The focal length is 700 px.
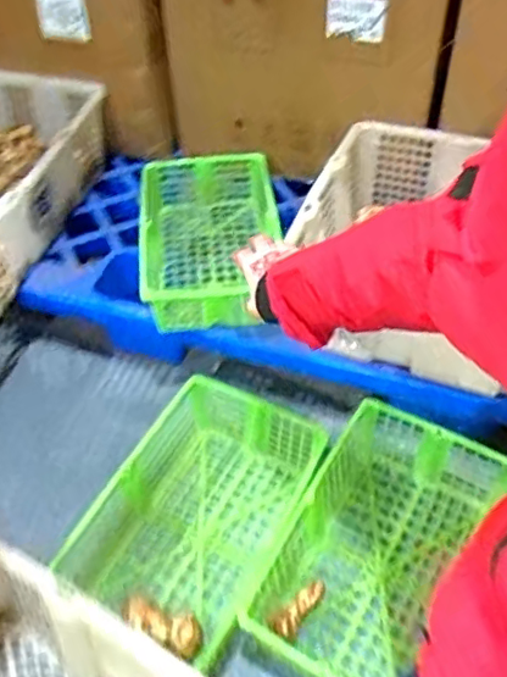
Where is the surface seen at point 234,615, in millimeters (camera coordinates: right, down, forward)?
(-21, 299, 767)

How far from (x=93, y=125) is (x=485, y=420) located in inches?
28.55

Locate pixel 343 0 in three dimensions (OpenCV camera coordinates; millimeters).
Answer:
(118, -444, 898)

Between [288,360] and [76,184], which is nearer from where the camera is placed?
[288,360]

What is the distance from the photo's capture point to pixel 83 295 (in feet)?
3.322

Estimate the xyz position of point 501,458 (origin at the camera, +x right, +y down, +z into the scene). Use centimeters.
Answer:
(30.6, 14.7, 87.2)

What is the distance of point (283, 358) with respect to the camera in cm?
96.9

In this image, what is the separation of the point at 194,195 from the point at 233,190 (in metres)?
0.065

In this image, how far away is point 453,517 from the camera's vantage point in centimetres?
91.6

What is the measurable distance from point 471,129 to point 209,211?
1.373 feet

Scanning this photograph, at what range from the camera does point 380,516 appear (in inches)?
36.55

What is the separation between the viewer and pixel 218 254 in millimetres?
1073

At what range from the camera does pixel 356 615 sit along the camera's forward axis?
84.3 cm

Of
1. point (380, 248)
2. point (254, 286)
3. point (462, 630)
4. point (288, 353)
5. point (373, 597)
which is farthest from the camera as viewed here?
point (288, 353)

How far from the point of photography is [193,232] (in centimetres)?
110.8

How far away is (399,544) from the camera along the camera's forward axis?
0.900 meters

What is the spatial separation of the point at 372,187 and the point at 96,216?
44.5cm

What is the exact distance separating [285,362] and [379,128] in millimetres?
369

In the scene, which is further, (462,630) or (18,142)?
(18,142)

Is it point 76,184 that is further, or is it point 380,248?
point 76,184

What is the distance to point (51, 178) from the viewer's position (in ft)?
3.300

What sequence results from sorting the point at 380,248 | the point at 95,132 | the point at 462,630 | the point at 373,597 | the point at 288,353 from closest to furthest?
the point at 462,630 < the point at 380,248 < the point at 373,597 < the point at 288,353 < the point at 95,132

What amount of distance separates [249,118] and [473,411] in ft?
1.853
